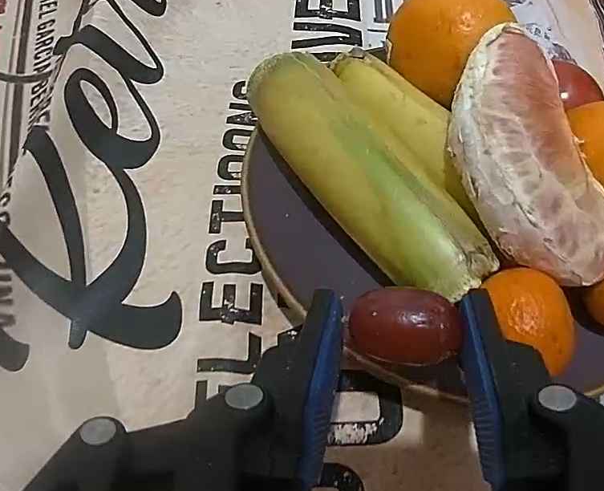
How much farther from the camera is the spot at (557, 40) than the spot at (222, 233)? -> 67mm
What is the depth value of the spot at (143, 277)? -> 184mm
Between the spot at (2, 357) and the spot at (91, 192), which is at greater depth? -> The spot at (91, 192)
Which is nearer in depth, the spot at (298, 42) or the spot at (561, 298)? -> The spot at (561, 298)
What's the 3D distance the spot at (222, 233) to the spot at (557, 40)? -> 235mm
